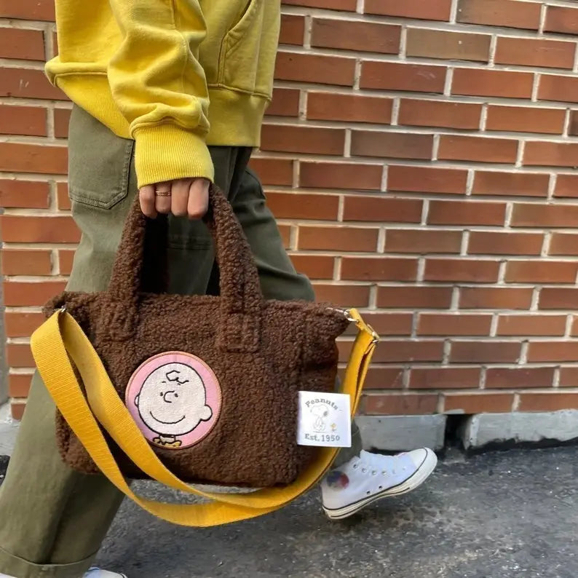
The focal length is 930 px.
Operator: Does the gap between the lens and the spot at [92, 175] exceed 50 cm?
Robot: yes
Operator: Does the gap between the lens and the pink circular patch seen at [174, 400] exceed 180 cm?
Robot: no
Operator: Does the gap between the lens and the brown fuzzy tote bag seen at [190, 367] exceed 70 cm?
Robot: yes
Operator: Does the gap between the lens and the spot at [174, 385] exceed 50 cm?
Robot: yes
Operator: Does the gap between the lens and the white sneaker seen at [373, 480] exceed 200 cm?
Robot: no
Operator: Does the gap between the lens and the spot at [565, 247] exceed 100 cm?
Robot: yes
